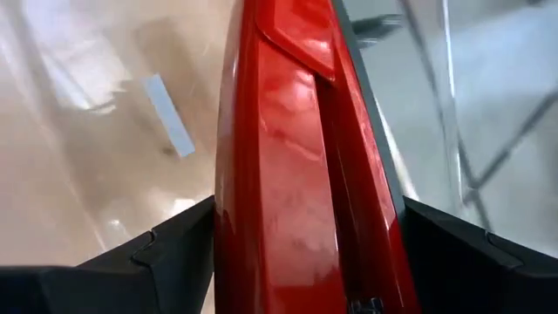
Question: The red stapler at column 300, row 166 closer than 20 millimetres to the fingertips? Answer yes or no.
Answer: No.

